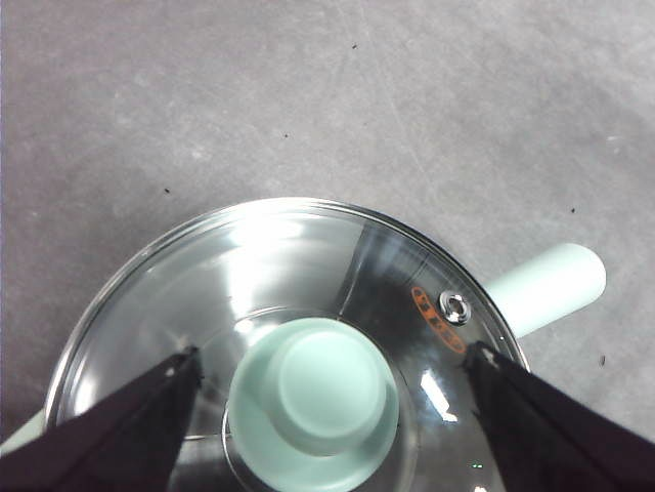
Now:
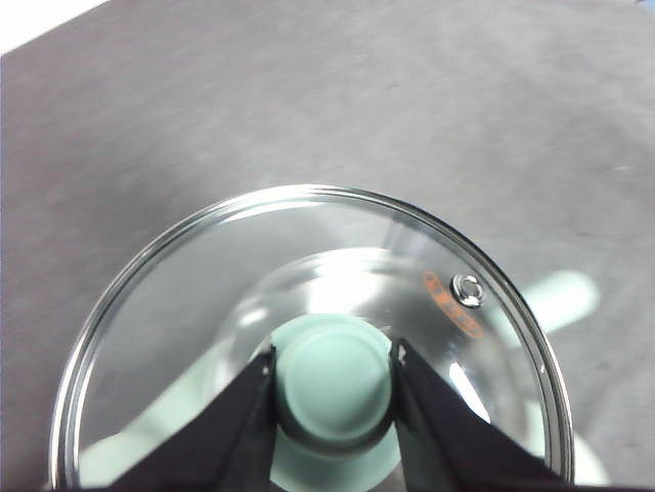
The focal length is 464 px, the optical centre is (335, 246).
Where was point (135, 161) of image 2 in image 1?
[40, 126]
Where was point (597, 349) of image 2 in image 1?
[593, 341]
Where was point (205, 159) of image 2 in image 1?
[126, 124]
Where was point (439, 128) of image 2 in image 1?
[407, 93]
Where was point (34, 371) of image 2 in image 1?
out of view
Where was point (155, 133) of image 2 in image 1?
[66, 94]
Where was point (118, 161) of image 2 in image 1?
[18, 126]
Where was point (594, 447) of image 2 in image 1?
hidden
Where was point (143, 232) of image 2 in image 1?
[44, 209]
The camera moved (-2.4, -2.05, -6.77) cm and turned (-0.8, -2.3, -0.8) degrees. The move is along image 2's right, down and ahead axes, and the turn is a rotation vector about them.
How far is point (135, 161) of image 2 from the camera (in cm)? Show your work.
In image 1: (40, 126)
Lens distortion: small
Corrected for the turn = (40, 126) rotated by (0.8, 2.3, 0.8) degrees = (66, 118)
Parallax in x = 66 - 135 = -69 px
Pixels from centre = 66 - 335 = -269 px
Depth = (focal length · move right - pixels from centre · move ahead) / parallax = (464 · (-2.4) - (-269) · (-6.77)) / (-69) = (-1113.6 - 1821.13) / (-69) = -2934.73 / (-69) = 42.5 cm
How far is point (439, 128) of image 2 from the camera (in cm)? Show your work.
In image 1: (407, 93)
Lens distortion: small
Corrected for the turn = (407, 93) rotated by (0.8, 2.3, 0.8) degrees = (429, 86)
Parallax in y = 86 - 128 = -42 px
Pixels from centre = 86 - 246 = -160 px
Depth = (focal length · move down - pixels from centre · move ahead) / parallax = (464 · (-2.05) - (-160) · (-6.77)) / (-42) = (-951.2 - 1083.2) / (-42) = -2034.4 / (-42) = 48.4 cm
